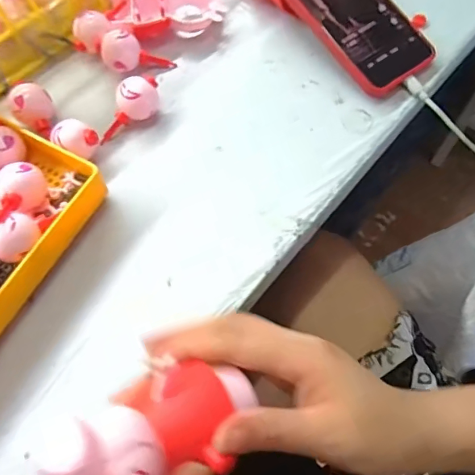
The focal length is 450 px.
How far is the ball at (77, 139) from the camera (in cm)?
36.5
